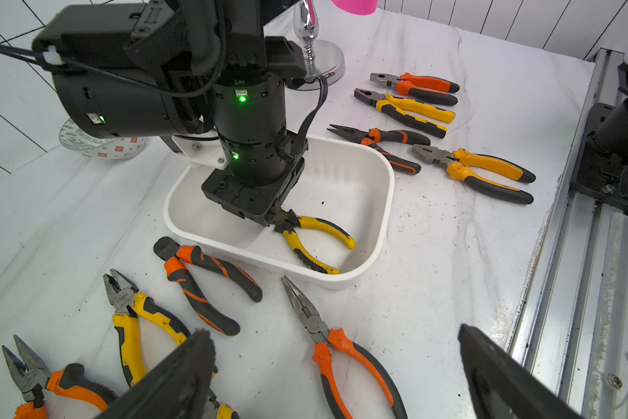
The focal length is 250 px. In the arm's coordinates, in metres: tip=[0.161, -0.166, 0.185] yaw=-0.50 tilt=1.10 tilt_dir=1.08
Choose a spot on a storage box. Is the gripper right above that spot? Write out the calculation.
Storage box: pixel (346, 176)
Spot straight below the gripper: (336, 370)
Gap right in the picture: about 0.020 m
Gap up in the picture: about 0.208 m
Picture right, in the arm's axes = (cos(yaw), sin(yaw)) = (cos(-0.50), sin(-0.50)) = (0.878, -0.479)
Picture up, in the arm's axes = (-sin(yaw), cos(yaw)) = (0.479, 0.878)
Move = gap right * picture right + gap up * picture up = 0.020 * (0.878, -0.479) + 0.208 * (0.479, 0.878) = (0.117, 0.173) m
New position = tip + move = (0.161, -0.166) + (0.117, 0.173) = (0.278, 0.007) m
Distance to move = sqrt(0.117^2 + 0.173^2) = 0.209 m
Lined up (within 0.02 m)? 0.209 >= 0.02, so no
